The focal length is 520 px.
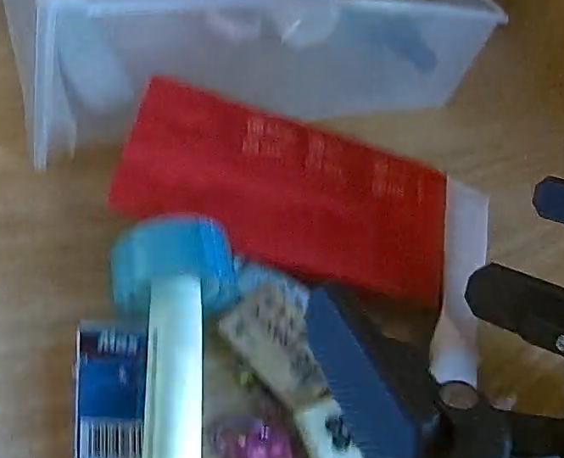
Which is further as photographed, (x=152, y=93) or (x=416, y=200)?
(x=416, y=200)

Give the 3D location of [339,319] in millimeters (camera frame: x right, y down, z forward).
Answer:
(12, 18, 104)

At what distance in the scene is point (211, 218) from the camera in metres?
0.170

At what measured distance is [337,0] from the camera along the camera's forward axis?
19.3cm

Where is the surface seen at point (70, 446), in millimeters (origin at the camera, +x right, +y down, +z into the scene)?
(-57, 66, 135)

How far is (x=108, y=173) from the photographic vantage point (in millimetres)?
197

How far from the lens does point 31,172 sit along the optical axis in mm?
184

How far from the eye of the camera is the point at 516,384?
0.689 ft

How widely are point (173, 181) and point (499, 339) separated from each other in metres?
0.162

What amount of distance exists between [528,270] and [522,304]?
12.2cm

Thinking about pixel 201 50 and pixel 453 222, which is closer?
pixel 201 50

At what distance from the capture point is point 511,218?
0.278 meters

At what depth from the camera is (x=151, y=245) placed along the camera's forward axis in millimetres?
147

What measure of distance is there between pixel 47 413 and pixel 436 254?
0.473 ft

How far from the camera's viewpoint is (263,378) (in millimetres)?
161

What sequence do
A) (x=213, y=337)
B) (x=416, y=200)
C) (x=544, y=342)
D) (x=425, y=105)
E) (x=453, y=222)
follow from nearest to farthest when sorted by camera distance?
(x=544, y=342), (x=213, y=337), (x=416, y=200), (x=453, y=222), (x=425, y=105)

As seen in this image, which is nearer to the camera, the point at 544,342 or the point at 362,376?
the point at 362,376

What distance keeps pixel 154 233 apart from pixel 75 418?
59 mm

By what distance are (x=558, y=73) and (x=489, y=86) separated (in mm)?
123

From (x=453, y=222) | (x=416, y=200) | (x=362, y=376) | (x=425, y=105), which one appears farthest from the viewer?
(x=425, y=105)

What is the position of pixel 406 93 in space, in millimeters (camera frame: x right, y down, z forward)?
(73, -72, 284)

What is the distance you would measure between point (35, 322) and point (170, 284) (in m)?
0.049

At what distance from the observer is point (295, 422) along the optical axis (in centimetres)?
15.6
